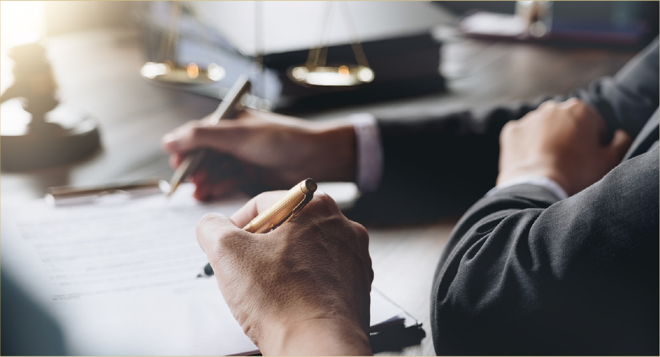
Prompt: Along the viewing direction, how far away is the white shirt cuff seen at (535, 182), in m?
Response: about 0.648 m

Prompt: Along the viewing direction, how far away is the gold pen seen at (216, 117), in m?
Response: about 0.763 m

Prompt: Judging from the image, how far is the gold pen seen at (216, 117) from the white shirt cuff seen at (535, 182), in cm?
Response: about 29.8 cm

